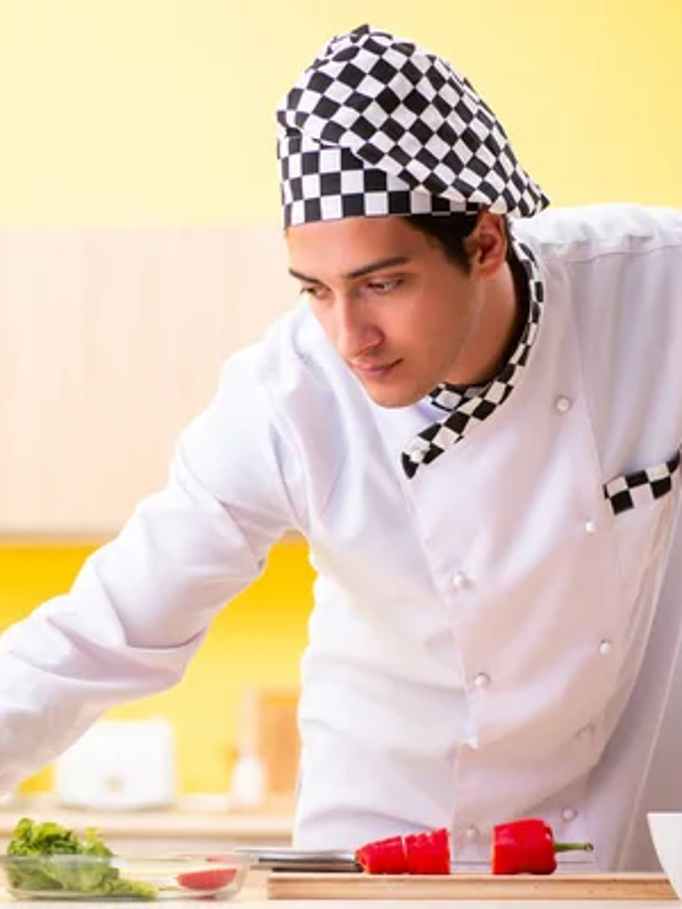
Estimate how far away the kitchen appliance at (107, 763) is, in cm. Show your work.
Opposite edges: (53, 766), (176, 765)
Physical span ≈ 27.7 cm
Apparent span = sqrt((176 - 53)^2 + (766 - 765)^2) = 123 px
Focal length ≈ 3010 px
Distance = focal length * physical span / apparent span = 3010 * 27.7 / 123 = 677.9 cm
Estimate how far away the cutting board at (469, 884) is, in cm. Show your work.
Opposite edges: (265, 886), (671, 886)
Physical span ≈ 37.7 cm
Apparent span = 671 - 265 = 406 px
Distance = focal length * physical span / apparent span = 3010 * 37.7 / 406 = 279.5 cm
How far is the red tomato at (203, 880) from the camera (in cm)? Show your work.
Opposite edges: (176, 881), (237, 874)
Physical span ≈ 5.5 cm
Apparent span = sqrt((237 - 176)^2 + (881 - 874)^2) = 61 px
Distance = focal length * physical span / apparent span = 3010 * 5.5 / 61 = 271.4 cm
